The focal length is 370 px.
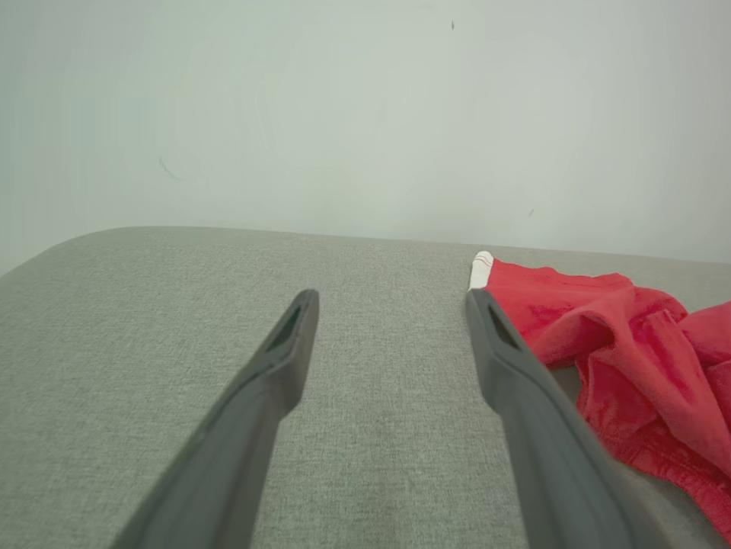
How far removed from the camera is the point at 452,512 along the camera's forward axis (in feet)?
0.545

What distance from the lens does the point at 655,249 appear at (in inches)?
24.21

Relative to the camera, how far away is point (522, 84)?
1.614 feet

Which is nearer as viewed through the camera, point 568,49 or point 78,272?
point 78,272

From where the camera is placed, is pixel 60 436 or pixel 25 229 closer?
pixel 60 436

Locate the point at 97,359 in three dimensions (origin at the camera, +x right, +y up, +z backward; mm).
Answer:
(-166, -53, -234)

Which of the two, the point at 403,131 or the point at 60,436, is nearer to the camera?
the point at 60,436

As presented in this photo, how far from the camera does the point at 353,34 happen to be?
466 mm

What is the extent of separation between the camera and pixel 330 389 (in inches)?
8.64

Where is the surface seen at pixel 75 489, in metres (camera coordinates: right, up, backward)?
(-0.131, -0.096, -0.168)

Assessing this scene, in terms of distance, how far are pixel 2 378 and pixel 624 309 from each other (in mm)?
365

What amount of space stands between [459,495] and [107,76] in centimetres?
61.7

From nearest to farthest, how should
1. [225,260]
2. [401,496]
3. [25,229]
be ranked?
[401,496], [225,260], [25,229]

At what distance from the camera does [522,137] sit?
0.526 meters

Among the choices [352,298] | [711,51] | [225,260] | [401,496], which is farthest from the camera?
[711,51]

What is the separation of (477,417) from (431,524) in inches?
2.49

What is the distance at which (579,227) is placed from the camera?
595 millimetres

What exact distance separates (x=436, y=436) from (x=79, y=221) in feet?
2.079

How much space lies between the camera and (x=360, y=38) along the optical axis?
1.533 ft

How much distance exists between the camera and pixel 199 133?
52.0cm

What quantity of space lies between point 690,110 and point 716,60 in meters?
0.072

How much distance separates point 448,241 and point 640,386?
1.465 feet

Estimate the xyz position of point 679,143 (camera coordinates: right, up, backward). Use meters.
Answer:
(0.487, 0.203, -0.528)
